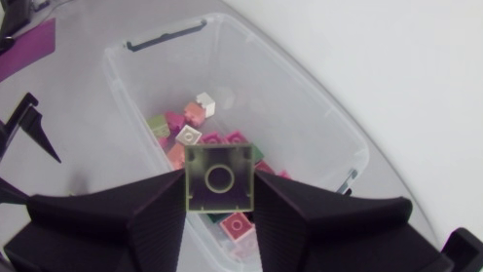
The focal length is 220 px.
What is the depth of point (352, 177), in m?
0.18
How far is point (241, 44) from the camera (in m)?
0.29
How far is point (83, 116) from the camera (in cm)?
37.3
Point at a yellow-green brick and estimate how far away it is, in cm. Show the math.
Position in the image: (220, 177)
Edges: (220, 143), (220, 213)
Apparent span = 213 - 143 = 70 px
True span ≈ 3.4 cm
Distance = focal length * true span / apparent span = 220 * 3.4 / 70 = 10.7 cm
